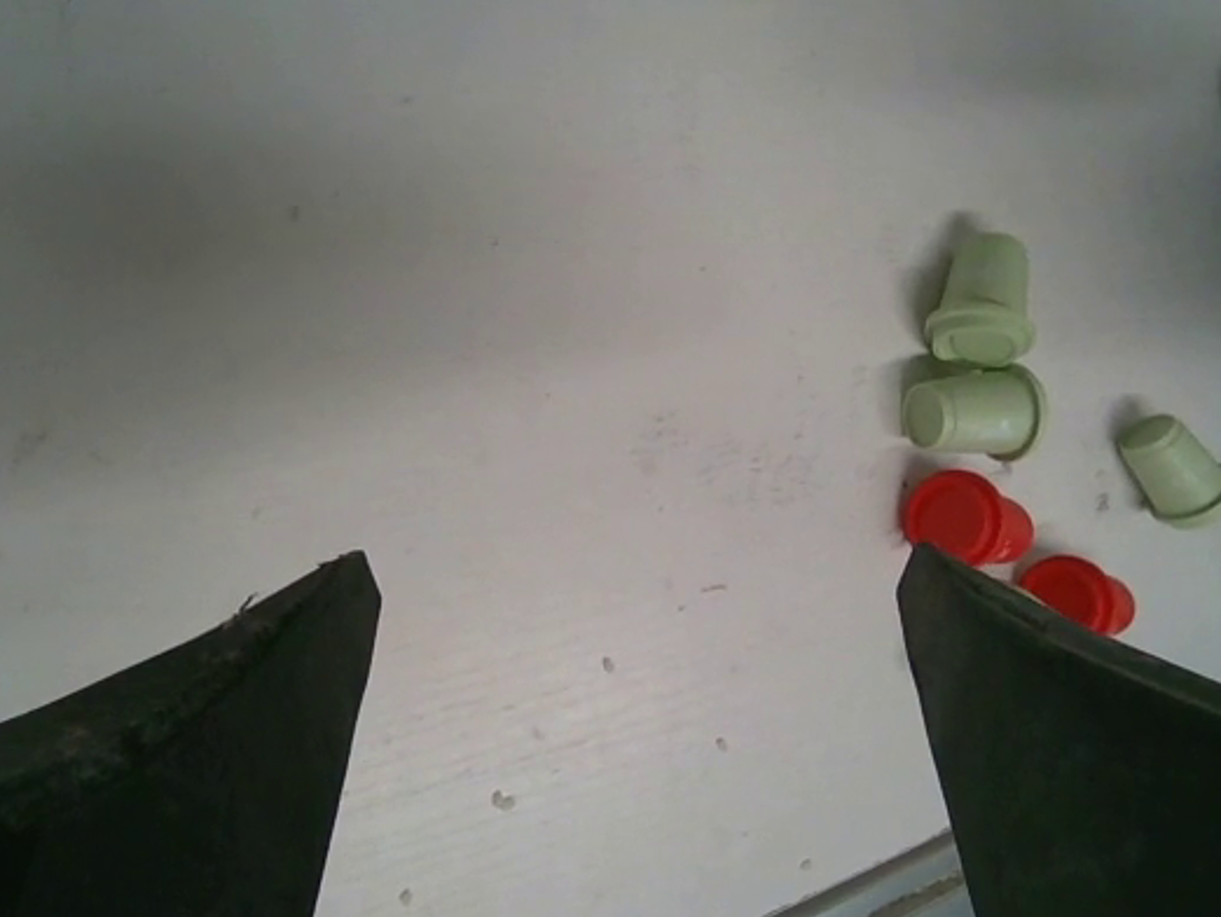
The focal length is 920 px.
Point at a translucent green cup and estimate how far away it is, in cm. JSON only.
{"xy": [981, 326], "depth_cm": 32.0}
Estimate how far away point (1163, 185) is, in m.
0.414
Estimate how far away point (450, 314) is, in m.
0.257
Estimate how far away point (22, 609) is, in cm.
21.0
